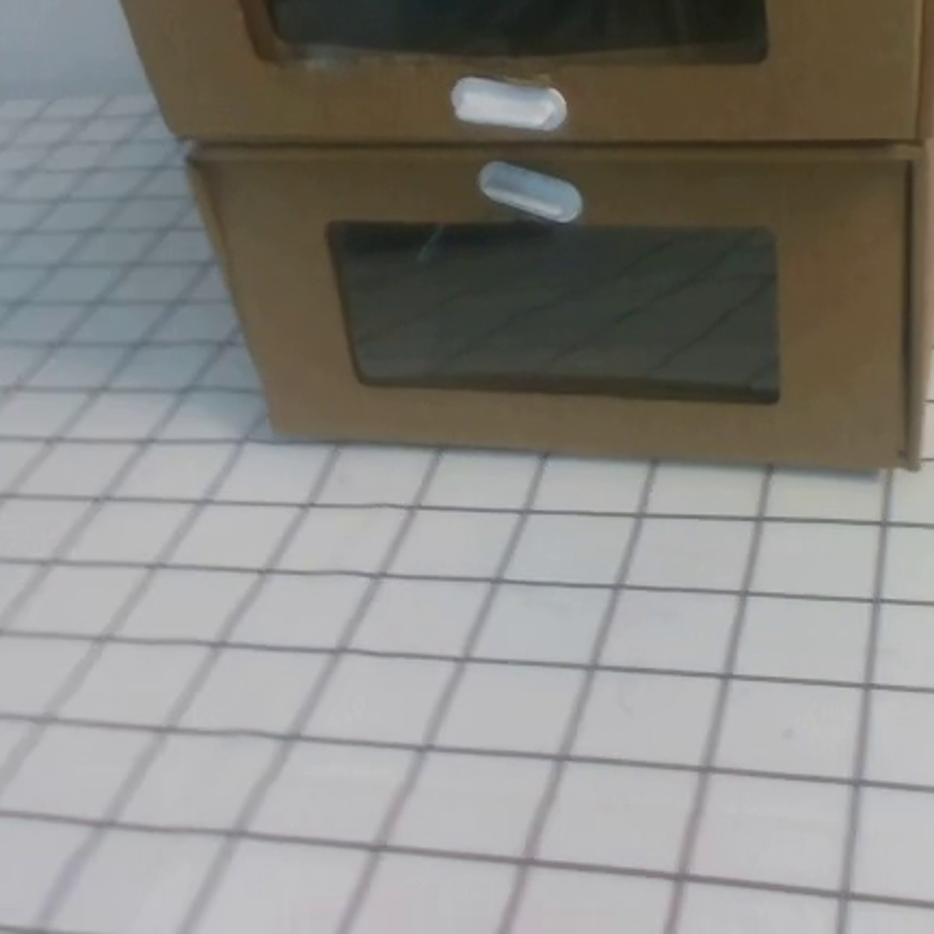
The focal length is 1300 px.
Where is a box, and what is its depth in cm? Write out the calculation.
Pixel: (746, 20)
Edges: (130, 20), (919, 20)
Size in the image = 919 − 130 = 789 px
Physical size ≈ 26.9 cm
Depth = focal length × physical size / size in the image = 1300 × 26.9 / 789 = 44.3 cm
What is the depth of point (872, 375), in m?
0.493
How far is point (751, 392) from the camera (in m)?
0.513
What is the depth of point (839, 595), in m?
0.475
